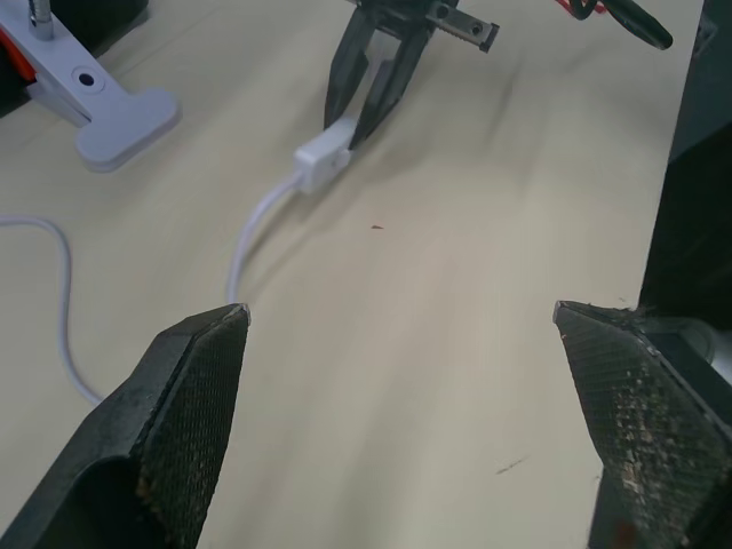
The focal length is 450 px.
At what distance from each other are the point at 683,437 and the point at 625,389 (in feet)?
0.04

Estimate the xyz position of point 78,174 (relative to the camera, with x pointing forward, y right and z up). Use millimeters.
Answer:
(280, -180, 64)

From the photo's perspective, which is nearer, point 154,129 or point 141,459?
point 141,459

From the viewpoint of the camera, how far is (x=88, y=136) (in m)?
0.28

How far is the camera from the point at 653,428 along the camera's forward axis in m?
0.07

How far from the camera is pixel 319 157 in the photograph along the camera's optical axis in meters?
0.24

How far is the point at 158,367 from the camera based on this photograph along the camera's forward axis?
69 millimetres

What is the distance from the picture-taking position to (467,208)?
0.29 metres

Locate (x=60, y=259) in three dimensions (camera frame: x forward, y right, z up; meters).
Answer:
(0.248, -0.169, 0.010)

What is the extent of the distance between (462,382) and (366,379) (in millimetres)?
50

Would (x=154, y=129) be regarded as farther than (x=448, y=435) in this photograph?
Yes

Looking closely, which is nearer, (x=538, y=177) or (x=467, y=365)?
(x=467, y=365)

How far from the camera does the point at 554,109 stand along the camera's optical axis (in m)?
0.34

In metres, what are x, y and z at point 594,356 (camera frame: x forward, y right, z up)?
(0.086, 0.044, -0.015)

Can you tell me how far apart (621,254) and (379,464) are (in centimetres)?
20.2

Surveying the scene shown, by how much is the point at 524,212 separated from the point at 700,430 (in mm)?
249

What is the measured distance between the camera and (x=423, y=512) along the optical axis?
7.93 inches

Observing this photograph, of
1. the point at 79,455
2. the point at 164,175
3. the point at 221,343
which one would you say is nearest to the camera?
the point at 79,455

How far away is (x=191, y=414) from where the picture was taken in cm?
7.0

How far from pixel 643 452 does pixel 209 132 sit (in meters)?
0.30

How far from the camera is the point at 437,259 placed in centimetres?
26.9

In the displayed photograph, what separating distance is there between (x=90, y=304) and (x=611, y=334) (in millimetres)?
245

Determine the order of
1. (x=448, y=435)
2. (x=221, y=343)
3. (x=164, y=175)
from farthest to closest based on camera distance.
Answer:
(x=164, y=175) > (x=448, y=435) > (x=221, y=343)
